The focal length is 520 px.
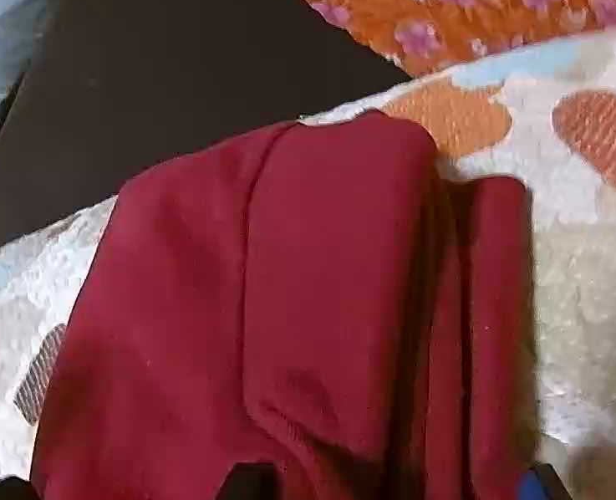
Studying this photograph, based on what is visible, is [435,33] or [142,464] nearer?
[142,464]

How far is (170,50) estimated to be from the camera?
40.1cm

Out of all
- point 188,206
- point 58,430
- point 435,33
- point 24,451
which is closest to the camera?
point 58,430

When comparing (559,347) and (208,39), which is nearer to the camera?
(559,347)

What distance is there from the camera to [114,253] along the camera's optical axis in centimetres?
24.0

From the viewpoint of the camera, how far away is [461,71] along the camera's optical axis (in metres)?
0.336

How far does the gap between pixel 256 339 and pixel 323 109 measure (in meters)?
0.290

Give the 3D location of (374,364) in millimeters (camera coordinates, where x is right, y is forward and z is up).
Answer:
(18, 133, -30)

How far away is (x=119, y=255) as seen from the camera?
23.5cm

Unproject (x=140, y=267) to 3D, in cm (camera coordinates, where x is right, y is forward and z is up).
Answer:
(-7.4, 21.9, -0.5)

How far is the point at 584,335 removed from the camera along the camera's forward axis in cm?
16.2

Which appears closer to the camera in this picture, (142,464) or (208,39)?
(142,464)

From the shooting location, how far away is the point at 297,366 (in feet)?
0.474

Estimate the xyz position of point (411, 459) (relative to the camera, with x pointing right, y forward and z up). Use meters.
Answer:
(0.027, 0.125, -0.055)

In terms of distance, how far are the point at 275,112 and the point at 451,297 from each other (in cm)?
30.1

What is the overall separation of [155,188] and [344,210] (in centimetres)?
11.9

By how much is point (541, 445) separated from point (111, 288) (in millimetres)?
189

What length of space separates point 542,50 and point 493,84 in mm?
51

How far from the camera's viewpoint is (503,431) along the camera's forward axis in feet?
0.426

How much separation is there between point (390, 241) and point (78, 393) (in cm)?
14.2

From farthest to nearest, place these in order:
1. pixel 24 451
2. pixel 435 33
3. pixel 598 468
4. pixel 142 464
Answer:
pixel 435 33
pixel 24 451
pixel 142 464
pixel 598 468

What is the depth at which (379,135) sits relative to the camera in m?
0.186

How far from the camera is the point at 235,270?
188mm
